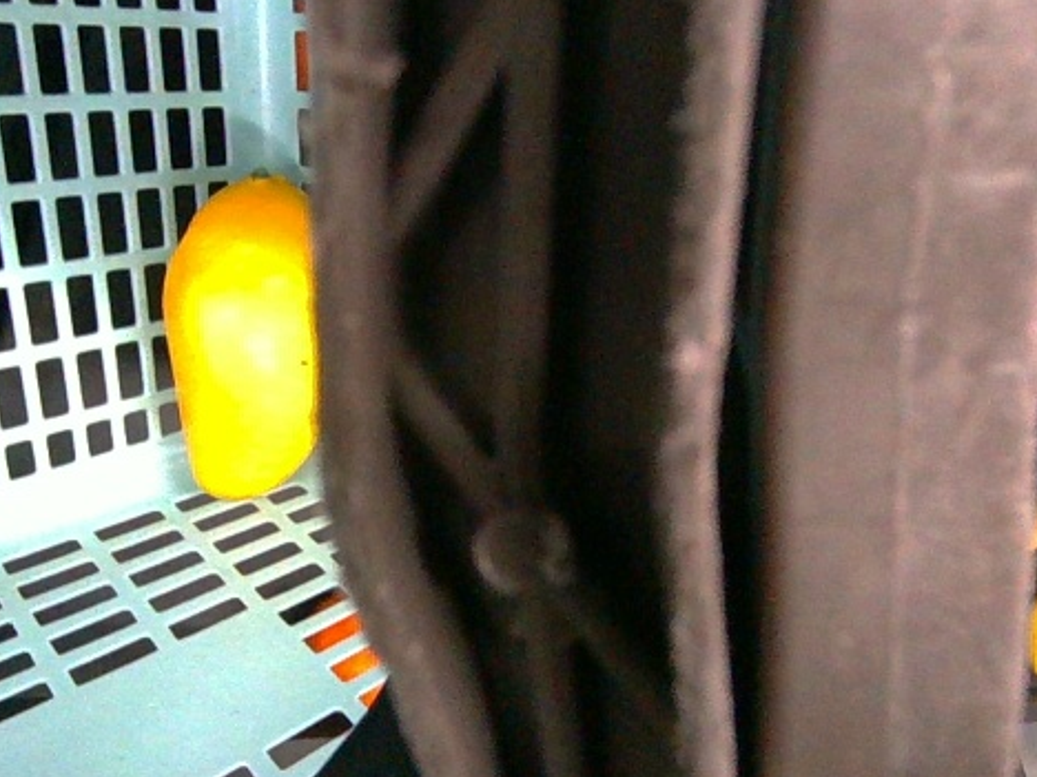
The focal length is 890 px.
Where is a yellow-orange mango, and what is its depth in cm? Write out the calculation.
Location: (247, 366)
Endpoints: (232, 183), (251, 499)
Size in the image = sqrt((251 - 232)^2 + (499 - 183)^2) = 317 px
True size ≈ 11.1 cm
Distance = focal length * true size / size in the image = 890 * 11.1 / 317 = 31.2 cm
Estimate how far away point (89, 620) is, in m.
0.269
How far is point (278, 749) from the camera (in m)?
0.229
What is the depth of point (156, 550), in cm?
30.1
